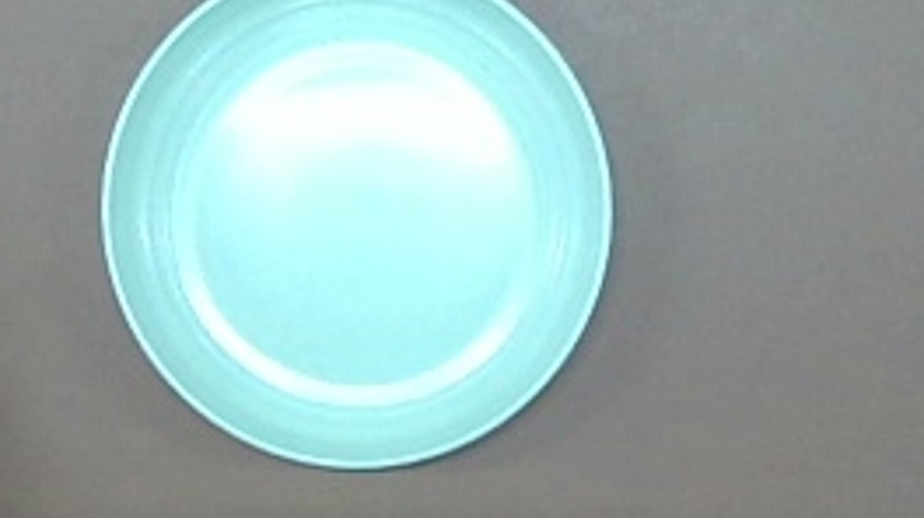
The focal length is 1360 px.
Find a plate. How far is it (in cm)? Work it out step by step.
Pixel: (355, 187)
Opposite edges: (103, 210), (610, 210)
Size in the image = 610 - 103 = 507 px
Physical size: about 19.7 cm
Depth = focal length * physical size / size in the image = 1360 * 19.7 / 507 = 52.8 cm
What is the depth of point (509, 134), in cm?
53.3
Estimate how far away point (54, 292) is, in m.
0.561
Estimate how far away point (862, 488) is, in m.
0.551
